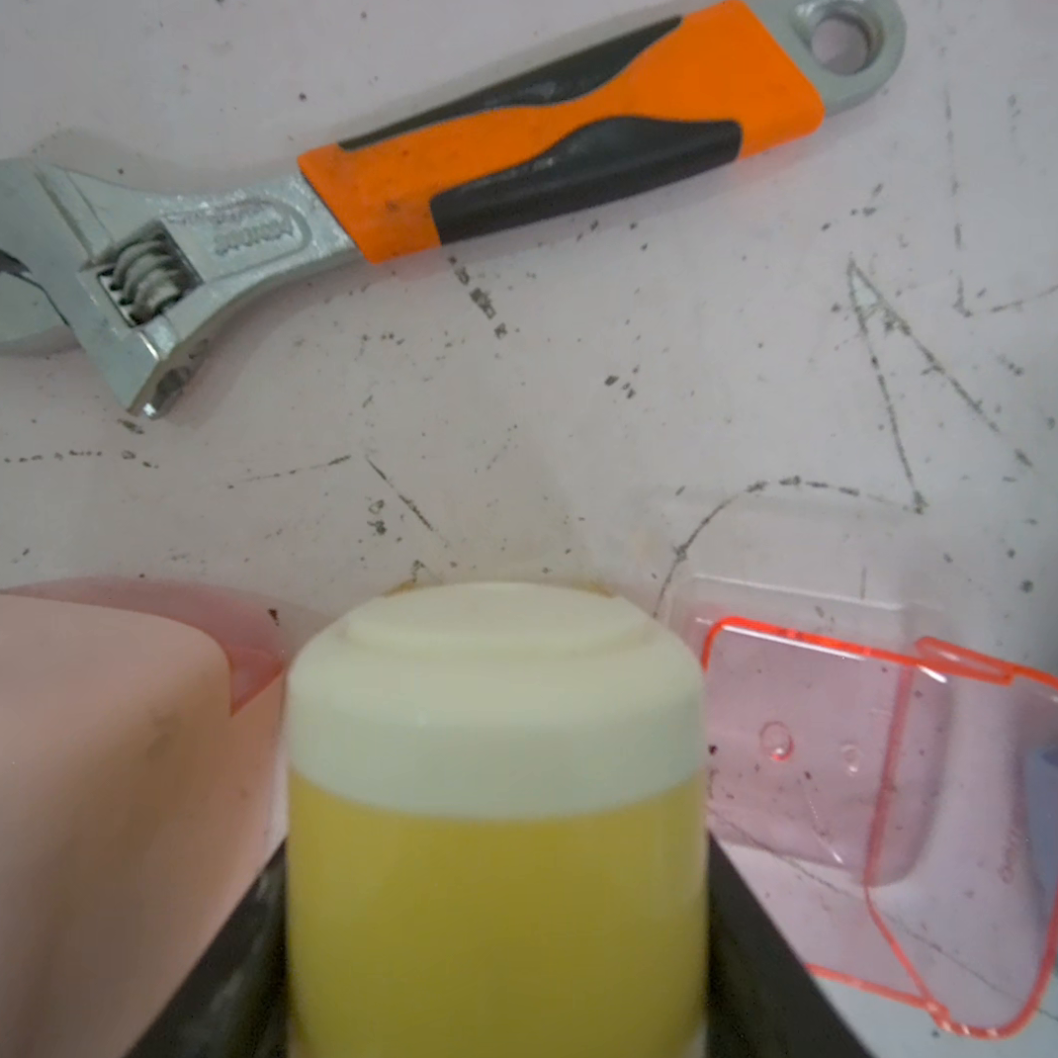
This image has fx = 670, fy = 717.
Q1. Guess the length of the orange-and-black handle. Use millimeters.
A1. 118

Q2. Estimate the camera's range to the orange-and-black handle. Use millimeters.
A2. 127

